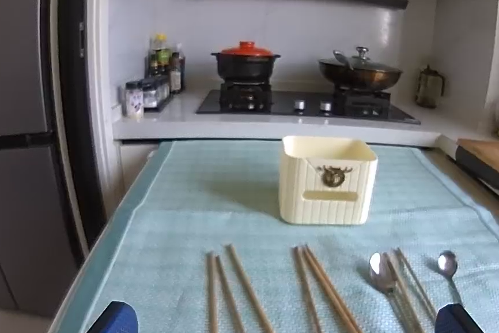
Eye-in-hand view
the depth at the fridge?
Answer: Around 966 millimetres
In this image, is the cream utensil box seen at (327, 175) narrower than 200 millimetres? Write 1 for yes and 0 for no.
Answer: 1
I want to know how far the wooden chopstick seen at (240, 271) is from the camera.
Answer: Around 505 millimetres
how far apart the fridge seen at (19, 198) and the wooden chopstick seen at (240, 271)
Answer: Around 959 millimetres
